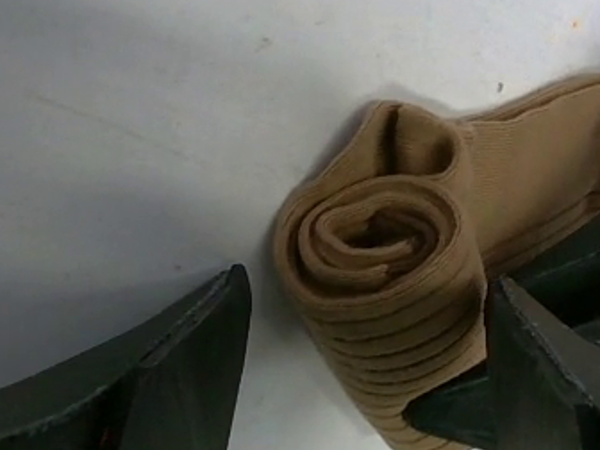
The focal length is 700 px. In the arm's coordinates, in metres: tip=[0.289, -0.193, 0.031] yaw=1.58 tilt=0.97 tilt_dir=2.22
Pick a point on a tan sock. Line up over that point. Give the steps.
Tan sock: pixel (433, 206)
Going straight down, the gripper lands at: (344, 280)
Offset right in the picture: about 0.023 m
Offset up in the picture: about 0.012 m
Picture right, in the arm's axes = (cos(yaw), sin(yaw)) = (cos(1.58), sin(1.58)) = (-0.009, 1.000)
Picture up, in the arm's axes = (-sin(yaw), cos(yaw)) = (-1.000, -0.009)
Move = offset right * picture right + offset up * picture up = 0.023 * (-0.009, 1.000) + 0.012 * (-1.000, -0.009) = (-0.012, 0.023) m
Target = tip + move = (0.289, -0.193) + (-0.012, 0.023) = (0.277, -0.170) m
Length of the move = sqrt((-0.012)^2 + 0.023^2) = 0.026 m
Lined up to begin with (within 0.02 m)? 0.026 >= 0.02, so no
